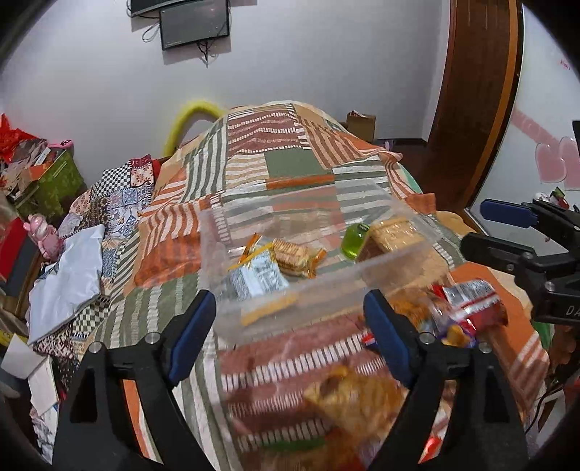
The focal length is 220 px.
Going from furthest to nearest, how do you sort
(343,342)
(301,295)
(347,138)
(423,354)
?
(347,138) → (343,342) → (301,295) → (423,354)

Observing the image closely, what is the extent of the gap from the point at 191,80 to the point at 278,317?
56.36 inches

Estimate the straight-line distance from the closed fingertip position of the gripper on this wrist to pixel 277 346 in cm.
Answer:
11.0

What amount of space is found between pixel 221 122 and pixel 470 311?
707 millimetres

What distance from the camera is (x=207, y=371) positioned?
18.5cm

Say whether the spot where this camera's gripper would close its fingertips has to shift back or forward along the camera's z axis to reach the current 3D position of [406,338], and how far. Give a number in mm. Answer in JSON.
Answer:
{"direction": "back", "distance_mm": 60}

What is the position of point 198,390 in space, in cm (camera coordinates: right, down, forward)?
(-9.5, 15.9, 17.1)

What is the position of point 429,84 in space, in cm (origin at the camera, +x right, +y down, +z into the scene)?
(131.5, -143.0, 145.4)

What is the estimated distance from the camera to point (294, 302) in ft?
0.62

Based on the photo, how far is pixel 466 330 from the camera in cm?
16.7

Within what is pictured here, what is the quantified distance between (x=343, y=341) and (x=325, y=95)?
1.63 metres

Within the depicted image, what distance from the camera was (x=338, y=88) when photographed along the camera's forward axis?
135.5 centimetres

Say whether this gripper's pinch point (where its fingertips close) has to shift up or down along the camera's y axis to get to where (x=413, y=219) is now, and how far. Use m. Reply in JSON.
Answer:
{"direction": "up", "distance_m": 0.053}

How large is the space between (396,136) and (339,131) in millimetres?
1631

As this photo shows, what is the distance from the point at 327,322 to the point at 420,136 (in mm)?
2444

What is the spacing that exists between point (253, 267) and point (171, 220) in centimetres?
21.9

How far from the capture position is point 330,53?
1.13 metres

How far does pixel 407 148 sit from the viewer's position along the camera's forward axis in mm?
1923

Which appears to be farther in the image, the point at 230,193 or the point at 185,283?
the point at 230,193

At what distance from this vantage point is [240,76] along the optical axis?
3.649 ft

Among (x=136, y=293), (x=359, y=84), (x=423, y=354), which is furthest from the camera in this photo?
(x=359, y=84)

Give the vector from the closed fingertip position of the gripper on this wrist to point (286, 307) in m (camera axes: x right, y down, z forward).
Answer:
(-0.004, 0.029, 0.059)

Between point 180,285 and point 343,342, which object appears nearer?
point 343,342

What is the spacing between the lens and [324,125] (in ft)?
2.09

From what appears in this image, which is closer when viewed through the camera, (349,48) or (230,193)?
(230,193)

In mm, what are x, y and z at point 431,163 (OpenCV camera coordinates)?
(1332, -668, 1740)

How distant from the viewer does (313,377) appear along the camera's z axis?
18.1 cm
